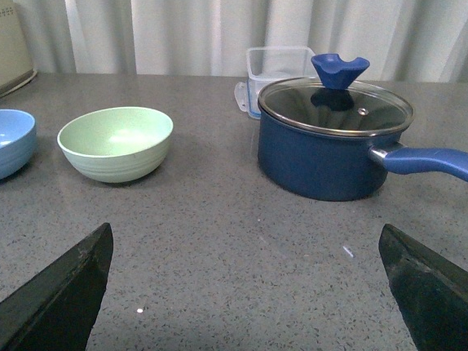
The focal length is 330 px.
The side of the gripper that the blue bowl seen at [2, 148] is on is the left.
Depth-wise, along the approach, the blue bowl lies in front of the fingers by 23.5 centimeters.
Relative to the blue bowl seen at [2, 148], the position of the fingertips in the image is lower.
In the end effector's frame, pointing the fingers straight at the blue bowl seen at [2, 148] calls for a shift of 24.0 centimeters left and 9.8 centimeters down.
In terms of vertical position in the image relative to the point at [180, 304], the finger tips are further up.
